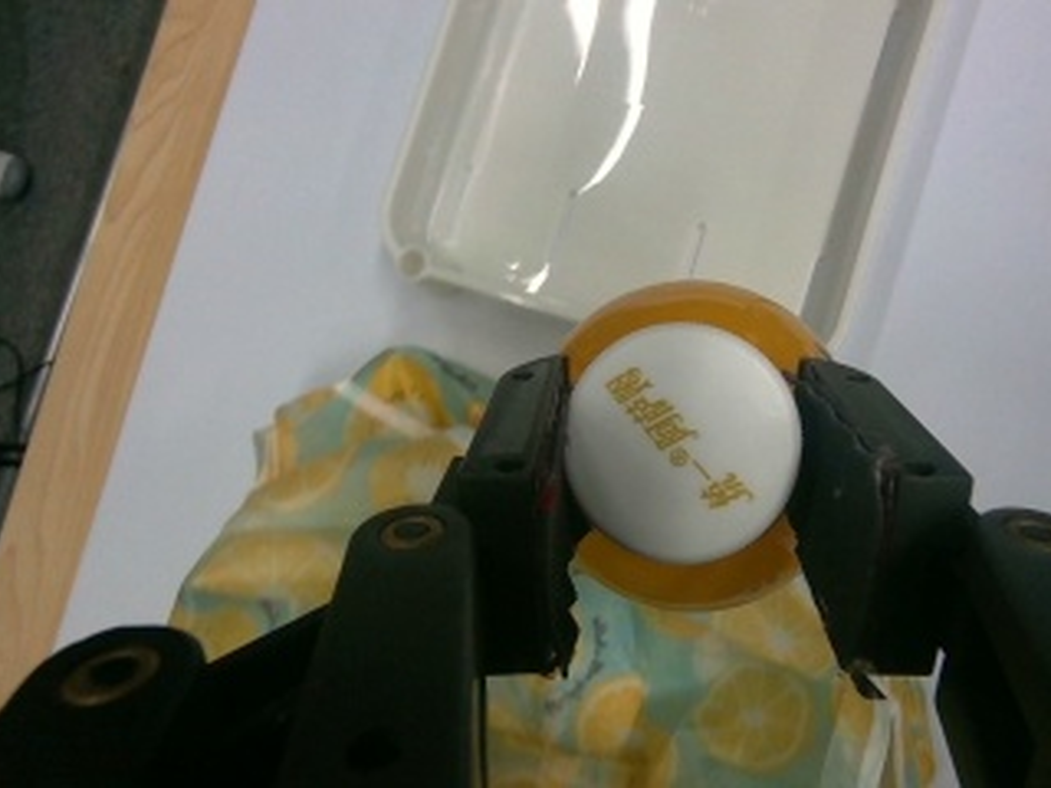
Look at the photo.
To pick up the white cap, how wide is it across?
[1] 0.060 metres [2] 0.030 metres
2
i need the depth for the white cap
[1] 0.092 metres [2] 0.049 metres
1
